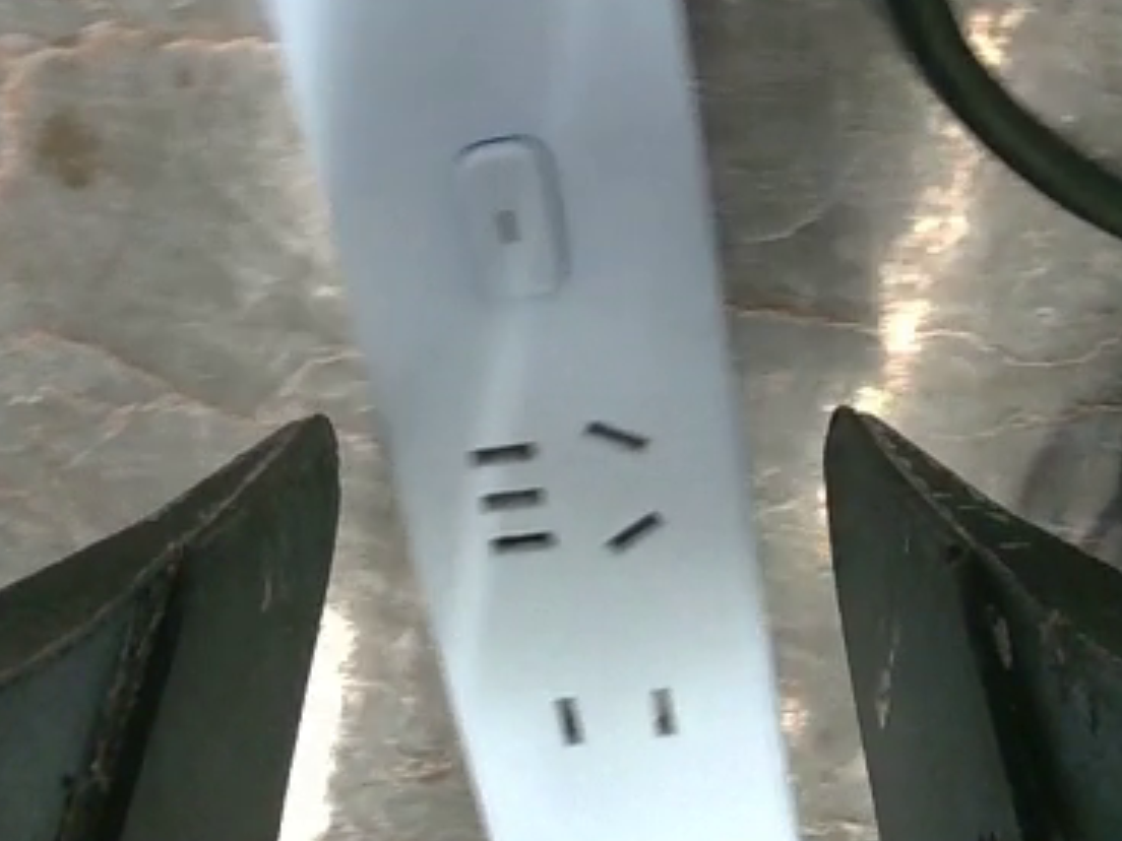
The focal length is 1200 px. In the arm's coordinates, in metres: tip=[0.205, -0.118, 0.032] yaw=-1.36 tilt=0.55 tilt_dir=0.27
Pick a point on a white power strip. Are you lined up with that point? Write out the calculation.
White power strip: at (559, 601)
Spot straight below the gripper: (577, 449)
Gap right in the picture ≈ -0.002 m
Gap up in the picture ≈ -0.020 m
Picture right, in the arm's axes = (cos(yaw), sin(yaw)) = (cos(-1.36), sin(-1.36)) = (0.209, -0.978)
Picture up, in the arm's axes = (-sin(yaw), cos(yaw)) = (0.978, 0.209)
Move = gap right · picture right + gap up · picture up = -0.002 · (0.209, -0.978) + (-0.020) · (0.978, 0.209) = (-0.020, -0.002) m
Target = tip + move = (0.205, -0.118) + (-0.020, -0.002) = (0.185, -0.120) m
Length of the move = √((-0.020)² + (-0.002)²) = 0.02010 m
Lined up (within 0.02 m)? 0.02010 ≥ 0.02, so no
